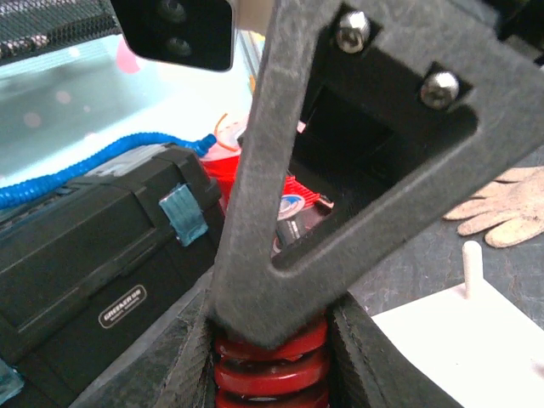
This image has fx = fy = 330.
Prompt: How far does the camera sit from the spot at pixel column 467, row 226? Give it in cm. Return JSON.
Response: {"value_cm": 39.8}

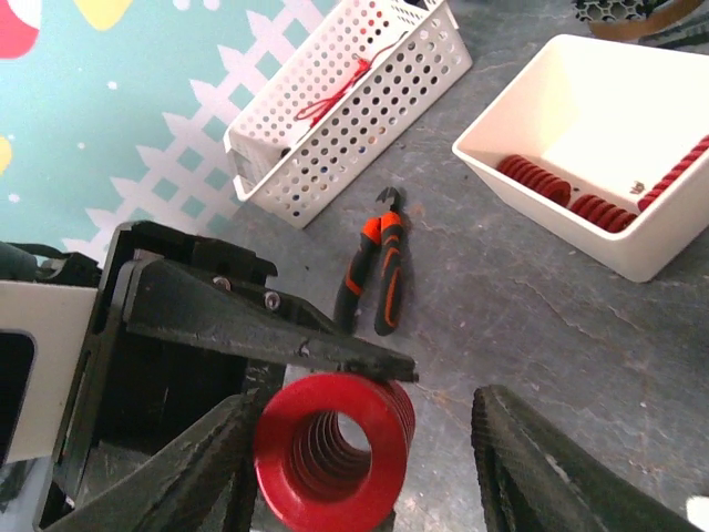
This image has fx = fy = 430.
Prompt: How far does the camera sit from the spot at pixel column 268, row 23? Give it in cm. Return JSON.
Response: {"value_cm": 58.2}

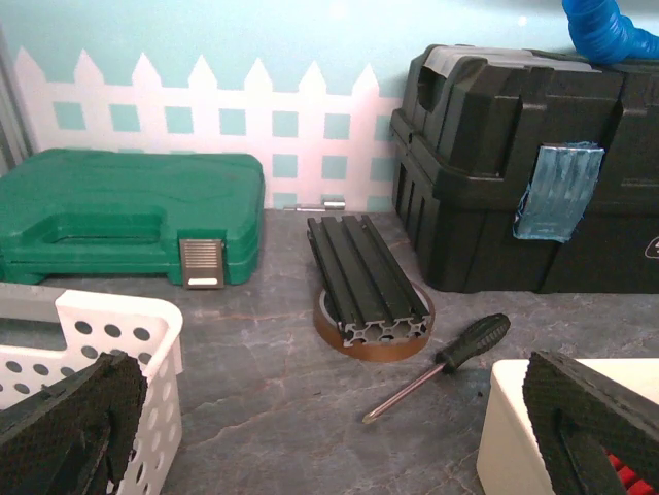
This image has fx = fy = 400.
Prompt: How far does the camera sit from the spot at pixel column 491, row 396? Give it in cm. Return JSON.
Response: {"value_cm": 19.0}

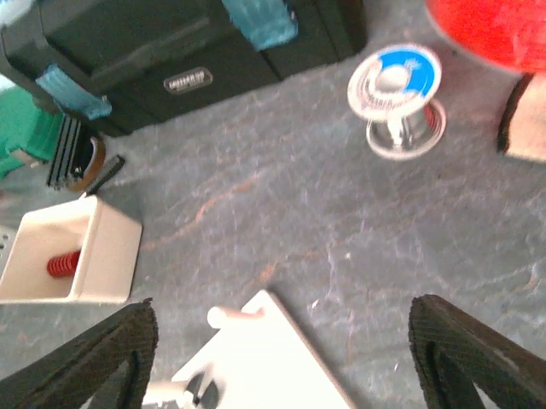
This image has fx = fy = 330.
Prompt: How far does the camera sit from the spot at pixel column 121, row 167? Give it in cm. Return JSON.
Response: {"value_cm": 47.2}

